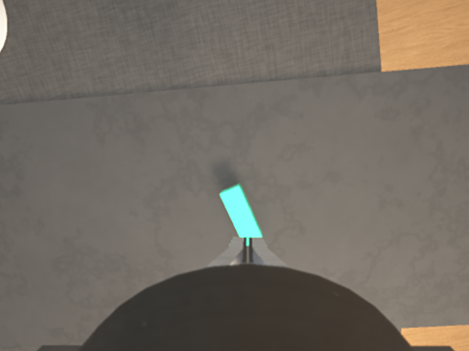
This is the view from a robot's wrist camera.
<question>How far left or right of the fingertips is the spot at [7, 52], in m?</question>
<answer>0.224 meters left</answer>
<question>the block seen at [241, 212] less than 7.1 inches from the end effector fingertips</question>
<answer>Yes</answer>
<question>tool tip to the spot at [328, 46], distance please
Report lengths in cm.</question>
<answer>Around 19.8 centimeters</answer>
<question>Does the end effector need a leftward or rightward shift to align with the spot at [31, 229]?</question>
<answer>Left</answer>
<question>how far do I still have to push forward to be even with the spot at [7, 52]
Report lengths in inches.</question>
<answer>Around 4.3 inches</answer>
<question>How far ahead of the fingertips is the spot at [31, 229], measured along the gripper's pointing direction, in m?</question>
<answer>Around 0.107 meters</answer>
